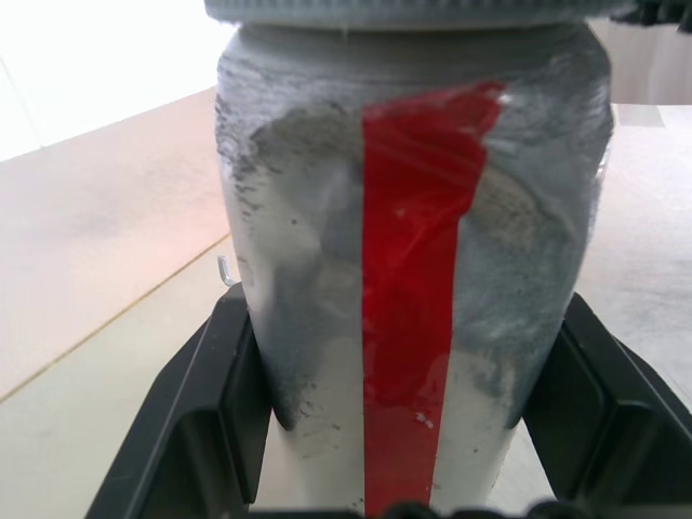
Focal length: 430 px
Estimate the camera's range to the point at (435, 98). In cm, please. 5.5
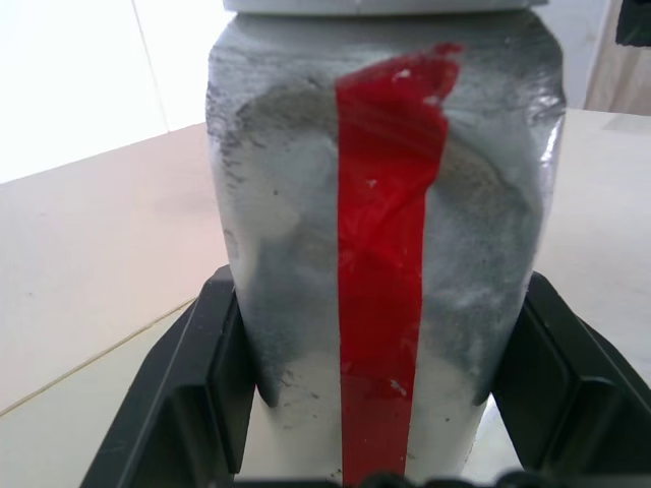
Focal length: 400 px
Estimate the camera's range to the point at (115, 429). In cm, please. 5.6
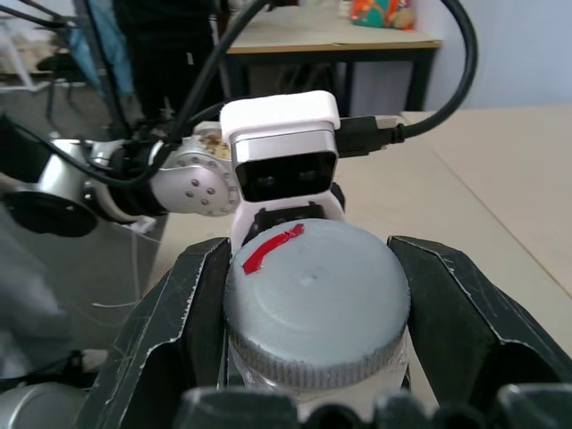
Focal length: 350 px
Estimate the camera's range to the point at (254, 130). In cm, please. 12.8
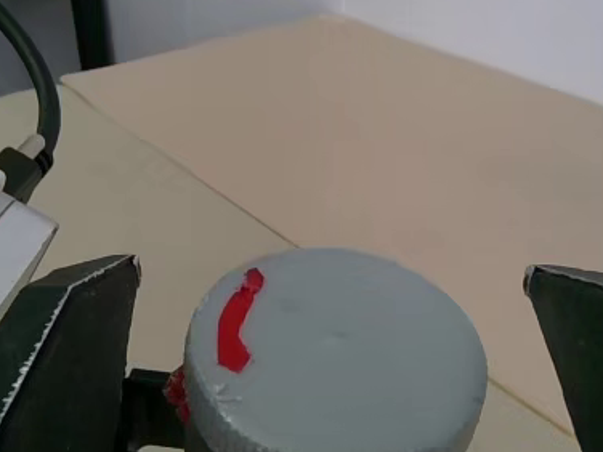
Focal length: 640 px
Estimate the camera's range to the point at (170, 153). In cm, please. 49.1
